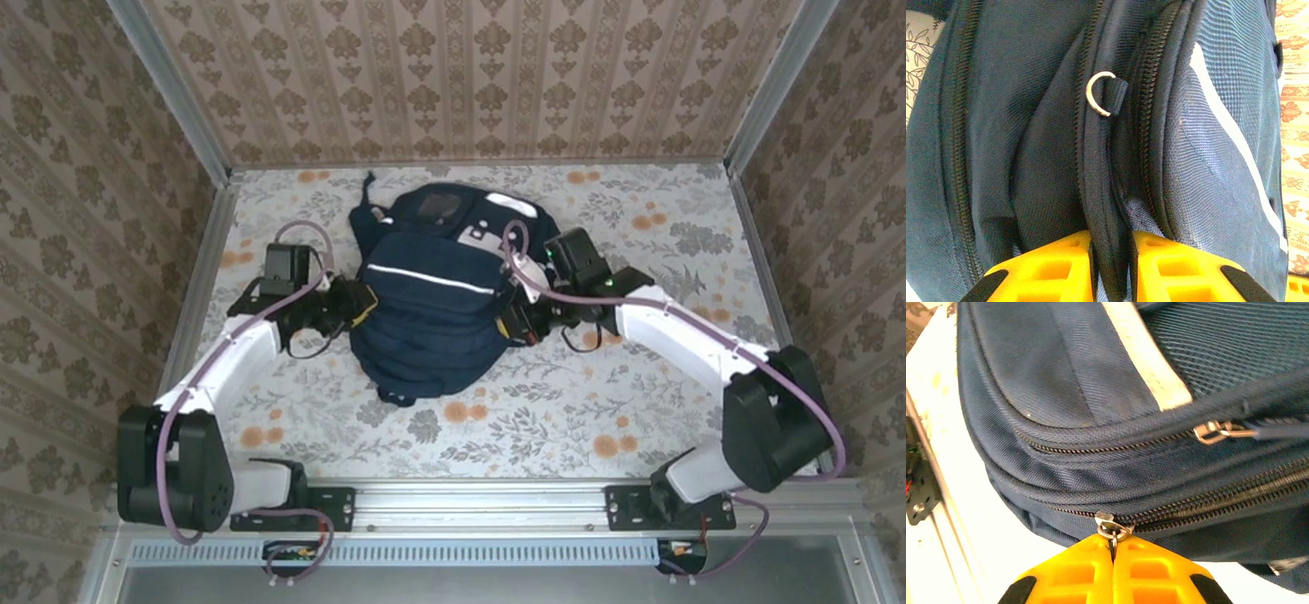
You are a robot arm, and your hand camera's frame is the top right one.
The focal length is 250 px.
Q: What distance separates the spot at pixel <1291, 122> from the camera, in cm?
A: Roughly 73.8 centimetres from the viewpoint.
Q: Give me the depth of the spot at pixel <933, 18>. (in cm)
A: It's roughly 13.4 centimetres from the lens.
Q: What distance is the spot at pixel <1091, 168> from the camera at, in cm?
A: It's roughly 7.1 centimetres from the lens.
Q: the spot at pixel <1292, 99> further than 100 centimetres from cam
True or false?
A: False
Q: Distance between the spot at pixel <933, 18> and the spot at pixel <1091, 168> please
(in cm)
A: ~13.6 centimetres
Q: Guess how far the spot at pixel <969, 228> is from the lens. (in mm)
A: Its depth is about 94 millimetres.
